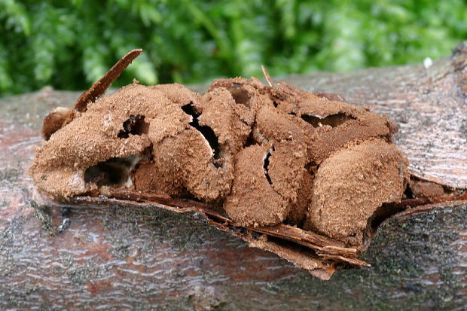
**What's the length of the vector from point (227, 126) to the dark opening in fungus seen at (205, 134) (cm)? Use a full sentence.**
As the crow flies, point (227, 126) to the dark opening in fungus seen at (205, 134) is 0.2 cm.

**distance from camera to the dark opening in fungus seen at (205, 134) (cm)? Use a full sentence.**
The camera is separated from the dark opening in fungus seen at (205, 134) by 5.5 cm.

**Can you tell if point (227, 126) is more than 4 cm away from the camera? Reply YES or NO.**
YES.

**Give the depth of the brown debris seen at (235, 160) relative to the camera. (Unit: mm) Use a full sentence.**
The distance between the lens and the brown debris seen at (235, 160) is 54 mm.

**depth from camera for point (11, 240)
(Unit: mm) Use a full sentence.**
Point (11, 240) sits 58 mm from the camera.

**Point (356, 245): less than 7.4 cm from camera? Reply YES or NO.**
YES.

